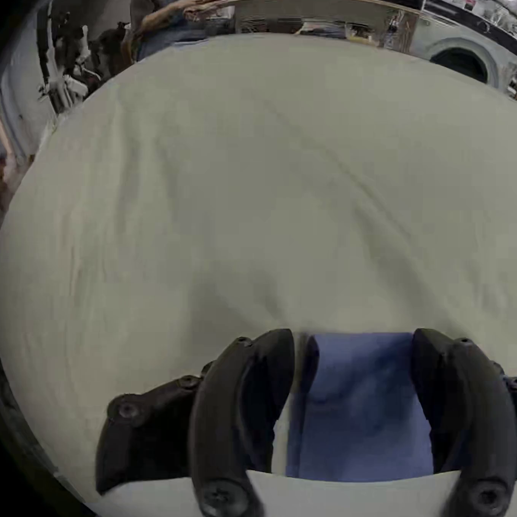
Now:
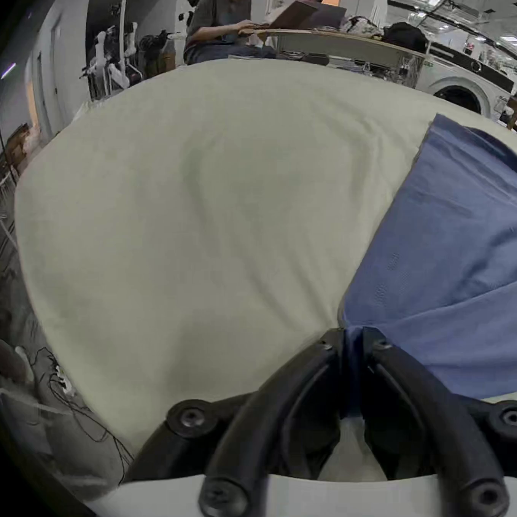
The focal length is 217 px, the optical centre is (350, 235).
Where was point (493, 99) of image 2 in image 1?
[503, 64]
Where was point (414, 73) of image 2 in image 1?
[406, 32]
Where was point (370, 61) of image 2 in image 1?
[351, 20]
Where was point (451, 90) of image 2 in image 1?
[452, 53]
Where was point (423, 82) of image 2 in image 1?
[419, 43]
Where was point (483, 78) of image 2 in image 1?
[491, 40]
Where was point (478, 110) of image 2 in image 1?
[484, 78]
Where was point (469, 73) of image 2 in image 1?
[475, 34]
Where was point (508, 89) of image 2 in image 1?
out of view
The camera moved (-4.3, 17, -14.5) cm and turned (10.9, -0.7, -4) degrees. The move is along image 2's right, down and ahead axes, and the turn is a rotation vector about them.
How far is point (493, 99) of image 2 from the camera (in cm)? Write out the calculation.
Same point in image 1: (503, 64)
Lens distortion: too large to triangulate
Estimated depth ≈ 94.7 cm
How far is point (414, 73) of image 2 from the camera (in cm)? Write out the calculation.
Same point in image 1: (406, 32)
Lens distortion: too large to triangulate
Estimated depth ≈ 98.5 cm
